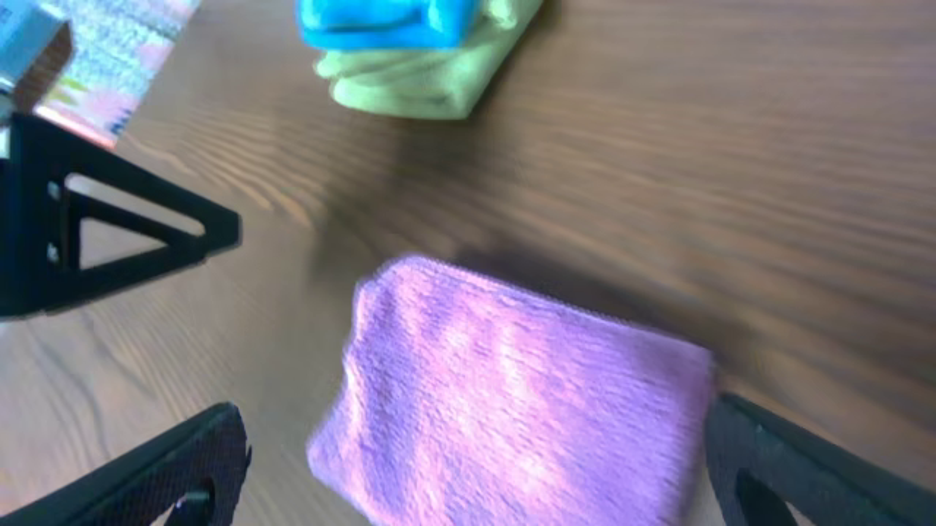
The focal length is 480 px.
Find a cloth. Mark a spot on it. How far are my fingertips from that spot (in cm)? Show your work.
Where the fingertips would meet: pixel (462, 434), depth ≈ 9.5 cm
Cloth: pixel (518, 415), depth ≈ 18.3 cm
Ahead = object depth - fingertip depth = 18.3 - 9.5 = 8.8 cm
Right of the fingertips ≈ 2.1 cm
Down from the fingertips ≈ 2.5 cm
Distance = √(ahead² + right² + down²) = √(8.8² + 2.1² + 2.5²) = 9.4 cm
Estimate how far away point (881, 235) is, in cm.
17.7
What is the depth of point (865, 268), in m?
0.176
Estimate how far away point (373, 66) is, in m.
0.330
